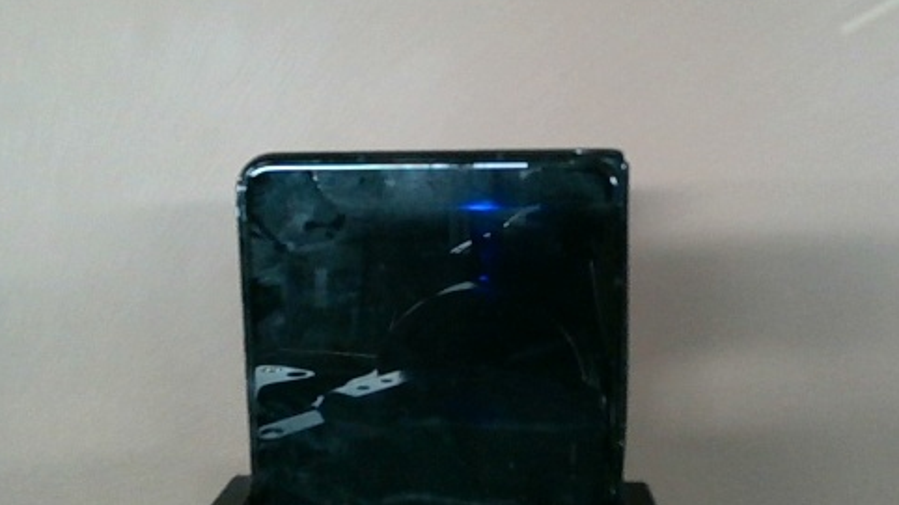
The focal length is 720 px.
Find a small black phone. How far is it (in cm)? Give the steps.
Location: (437, 291)
Edge pixels: (250, 420), (623, 420)
Span in pixels = 623 - 250 = 373 px
True span ≈ 7.1 cm
Distance from the camera = focal length * true span / span in pixels = 720 * 7.1 / 373 = 13.7 cm
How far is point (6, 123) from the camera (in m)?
0.186
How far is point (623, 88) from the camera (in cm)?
18.8
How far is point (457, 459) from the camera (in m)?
0.137
